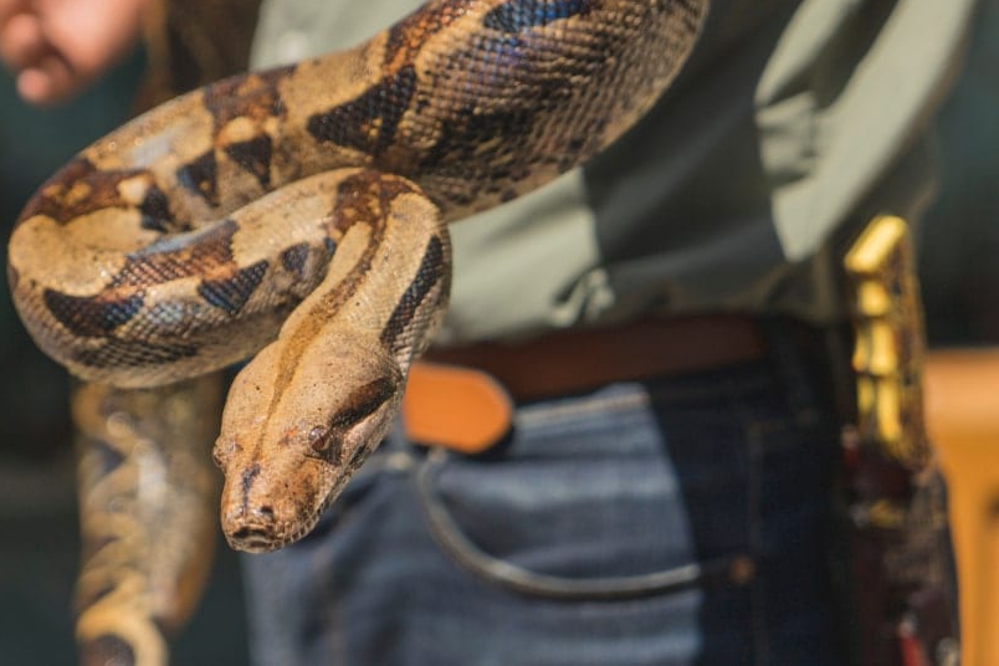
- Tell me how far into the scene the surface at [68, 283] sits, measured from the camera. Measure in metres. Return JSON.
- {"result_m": 0.810}
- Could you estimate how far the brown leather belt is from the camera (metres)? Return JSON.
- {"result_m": 0.944}
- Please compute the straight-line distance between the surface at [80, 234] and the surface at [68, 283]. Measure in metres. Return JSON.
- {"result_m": 0.031}
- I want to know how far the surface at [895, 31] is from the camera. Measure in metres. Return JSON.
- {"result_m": 0.910}
